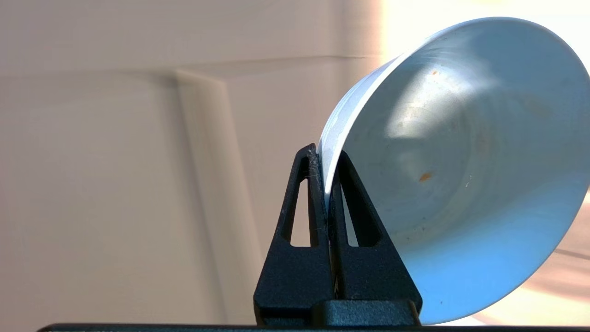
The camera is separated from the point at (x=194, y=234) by 14 inches.
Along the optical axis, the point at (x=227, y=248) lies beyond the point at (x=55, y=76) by 7 inches.
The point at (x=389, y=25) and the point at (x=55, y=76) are 21 inches apart.
